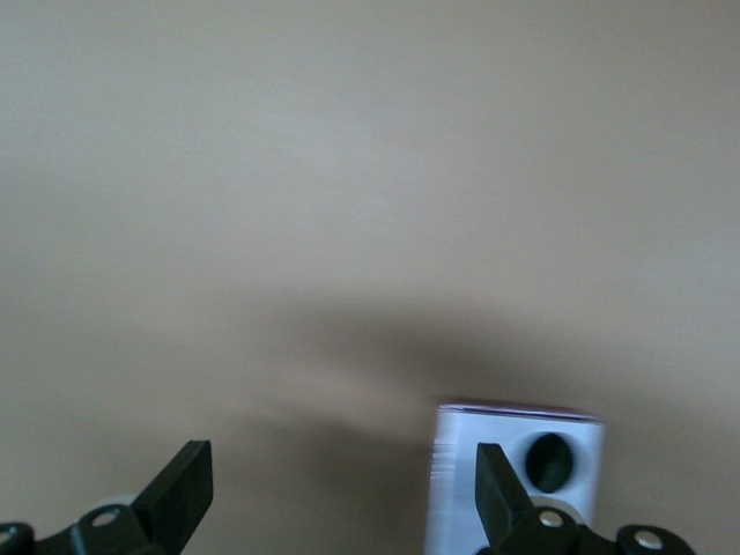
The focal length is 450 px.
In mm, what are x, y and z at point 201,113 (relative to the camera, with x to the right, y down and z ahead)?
(-87, -86, 226)

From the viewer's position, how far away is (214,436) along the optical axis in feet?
0.794

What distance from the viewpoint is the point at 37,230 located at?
235mm

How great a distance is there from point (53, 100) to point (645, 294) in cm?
31.9

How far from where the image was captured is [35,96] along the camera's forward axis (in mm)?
228

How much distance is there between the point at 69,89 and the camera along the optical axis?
227mm

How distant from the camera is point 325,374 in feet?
0.776

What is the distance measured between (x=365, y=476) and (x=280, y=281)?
11.5 cm

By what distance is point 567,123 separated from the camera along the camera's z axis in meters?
0.220

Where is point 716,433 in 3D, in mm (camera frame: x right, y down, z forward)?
(179, 78, 232)

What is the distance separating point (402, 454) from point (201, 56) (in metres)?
0.230

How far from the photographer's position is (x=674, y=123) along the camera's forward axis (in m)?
0.218

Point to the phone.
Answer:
(513, 457)

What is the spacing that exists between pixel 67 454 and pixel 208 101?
8.17 inches

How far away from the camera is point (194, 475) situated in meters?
0.136
